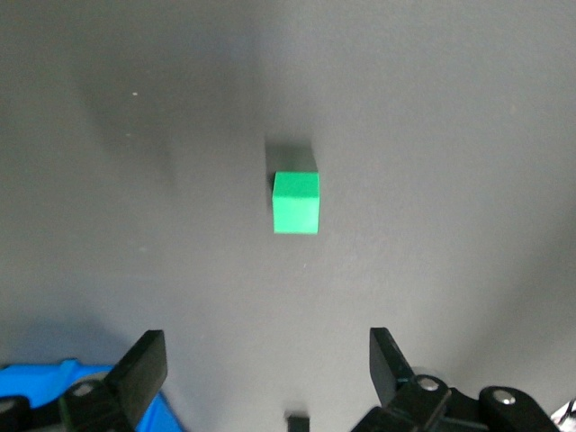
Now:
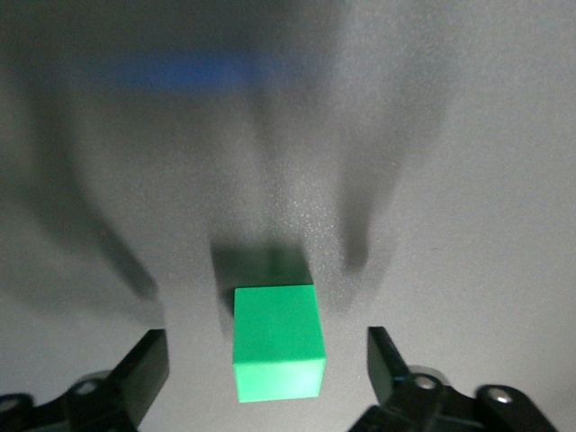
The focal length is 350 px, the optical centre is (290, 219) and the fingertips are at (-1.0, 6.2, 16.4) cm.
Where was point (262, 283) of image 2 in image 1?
[290, 169]
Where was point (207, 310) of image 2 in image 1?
[259, 186]
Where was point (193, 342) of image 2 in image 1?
[250, 206]
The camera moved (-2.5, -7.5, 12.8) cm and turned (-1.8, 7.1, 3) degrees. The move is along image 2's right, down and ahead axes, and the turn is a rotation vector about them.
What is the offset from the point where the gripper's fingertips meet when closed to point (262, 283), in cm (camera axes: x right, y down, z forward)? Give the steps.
In image 1: (290, 169)
Lens distortion: small
Without the rotation = (290, 169) rotated by (1.8, -7.1, -3) degrees = (243, 158)
Shift in y = 158 - 283 = -125 px
Pixels from centre = 158 - 219 = -61 px
Depth = (focal length * move down - pixels from centre * move ahead) / shift = (350 * (-7.5) - (-61) * 12.8) / (-125) = (-2625 - (-780.8)) / (-125) = -1844.2 / (-125) = 14.8 cm
Right of the camera = (x - centre x) * depth / focal length = (262 - 290) * 14.8 / 350 = -1.2 cm
Down from the camera = (y - centre y) * depth / focal length = (283 - 219) * 14.8 / 350 = 2.7 cm
Offset = (right, down, depth) - fingertips = (-1.2, 2.7, 14.8) - (-1.0, 6.2, 16.4) = (-0.2, -3.5, -1.6) cm
Is that point where the fingertips would close? no
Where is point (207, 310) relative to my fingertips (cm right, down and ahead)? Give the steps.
In image 1: (259, 186)
Lens distortion: small
Without the rotation = (259, 186) rotated by (1.8, -7.1, -3) degrees = (212, 177)
Shift in y = 177 - 310 = -133 px
Pixels from centre = 177 - 219 = -42 px
Depth = (focal length * move down - pixels from centre * move ahead) / shift = (350 * (-7.5) - (-42) * 12.8) / (-133) = (-2625 - (-537.6)) / (-133) = -2087.4 / (-133) = 15.7 cm
Right of the camera = (x - centre x) * depth / focal length = (207 - 290) * 15.7 / 350 = -3.7 cm
Down from the camera = (y - centre y) * depth / focal length = (310 - 219) * 15.7 / 350 = 4.1 cm
Offset = (right, down, depth) - fingertips = (-3.7, 4.1, 15.7) - (-1.0, 6.2, 16.4) = (-2.7, -2.1, -0.7) cm
Is that point where the fingertips would close? no
